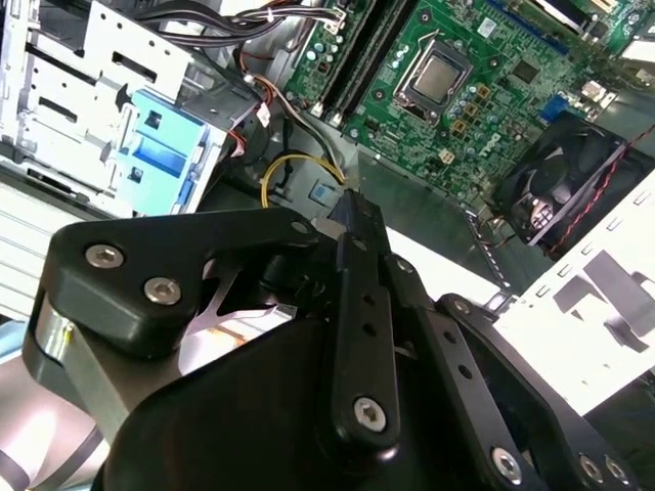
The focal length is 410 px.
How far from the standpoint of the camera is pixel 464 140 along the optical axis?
0.401 meters

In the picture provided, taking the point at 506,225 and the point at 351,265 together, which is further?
the point at 506,225

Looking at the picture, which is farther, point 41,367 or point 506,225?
point 506,225

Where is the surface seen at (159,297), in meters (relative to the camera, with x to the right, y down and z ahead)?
(-0.030, 0.010, 0.073)

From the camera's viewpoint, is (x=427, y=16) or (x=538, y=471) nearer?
(x=538, y=471)

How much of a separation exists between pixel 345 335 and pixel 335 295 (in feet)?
0.054

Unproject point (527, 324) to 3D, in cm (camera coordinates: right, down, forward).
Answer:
(26.3, 10.8, 52.6)

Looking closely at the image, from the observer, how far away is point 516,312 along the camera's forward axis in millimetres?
310

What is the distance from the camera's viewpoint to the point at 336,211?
0.160 metres

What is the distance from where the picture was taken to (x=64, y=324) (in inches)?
2.94

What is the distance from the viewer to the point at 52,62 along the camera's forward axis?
25.0 cm

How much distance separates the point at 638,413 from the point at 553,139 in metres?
2.304

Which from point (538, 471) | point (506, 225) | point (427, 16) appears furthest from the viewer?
point (506, 225)

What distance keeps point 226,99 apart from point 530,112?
0.922 ft

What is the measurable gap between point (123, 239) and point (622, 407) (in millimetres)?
2521

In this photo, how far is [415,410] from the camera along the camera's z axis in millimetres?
80

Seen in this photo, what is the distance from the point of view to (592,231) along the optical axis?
0.891ft

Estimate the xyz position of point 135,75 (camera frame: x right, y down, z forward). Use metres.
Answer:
(-0.119, -0.104, 0.250)

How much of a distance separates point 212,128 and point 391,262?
0.609 ft

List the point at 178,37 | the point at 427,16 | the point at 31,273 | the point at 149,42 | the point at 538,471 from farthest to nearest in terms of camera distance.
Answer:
the point at 31,273
the point at 427,16
the point at 178,37
the point at 149,42
the point at 538,471

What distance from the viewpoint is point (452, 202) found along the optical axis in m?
0.436

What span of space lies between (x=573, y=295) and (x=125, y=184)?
48.0cm

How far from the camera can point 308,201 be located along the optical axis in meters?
0.456
